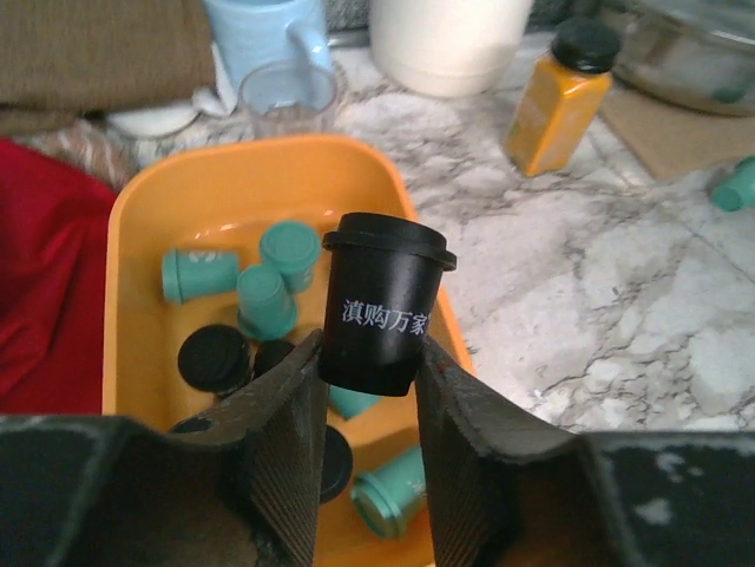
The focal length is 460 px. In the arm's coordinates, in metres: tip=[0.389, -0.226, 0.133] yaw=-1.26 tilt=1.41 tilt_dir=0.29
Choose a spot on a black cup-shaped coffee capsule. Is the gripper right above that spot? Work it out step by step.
Black cup-shaped coffee capsule: pixel (386, 297)
Where the gripper would land: (357, 340)
Error right in the image ≈ 0.005 m
Error up in the image ≈ -0.006 m, after correcting for the viewing angle (in raw pixels, the point is above the landing spot)
Image right, in the arm's axes = (cos(yaw), sin(yaw)) = (cos(-1.26), sin(-1.26)) = (0.306, -0.952)
Image up, in the arm's axes = (-sin(yaw), cos(yaw)) = (0.952, 0.306)
Move = error right * image right + error up * image up = 0.005 * (0.306, -0.952) + (-0.006) * (0.952, 0.306) = (-0.004, -0.007) m
Target = tip + move = (0.389, -0.226) + (-0.004, -0.007) = (0.385, -0.233) m
Distance to move = sqrt((-0.004)^2 + (-0.007)^2) = 0.008 m
Lined up (within 0.02 m)? 0.008 < 0.02, so yes
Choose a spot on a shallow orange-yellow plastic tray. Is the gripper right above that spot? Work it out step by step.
Shallow orange-yellow plastic tray: pixel (143, 213)
Where the gripper would land: (357, 340)
Error right in the image ≈ -0.122 m
Error up in the image ≈ 0.110 m
Image right, in the arm's axes = (cos(yaw), sin(yaw)) = (cos(-1.26), sin(-1.26)) = (0.306, -0.952)
Image up, in the arm's axes = (-sin(yaw), cos(yaw)) = (0.952, 0.306)
Move = error right * image right + error up * image up = -0.122 * (0.306, -0.952) + 0.110 * (0.952, 0.306) = (0.067, 0.150) m
Target = tip + move = (0.389, -0.226) + (0.067, 0.150) = (0.456, -0.076) m
Distance to move = sqrt(0.067^2 + 0.150^2) = 0.164 m
Lined up (within 0.02 m)? 0.164 >= 0.02, so no
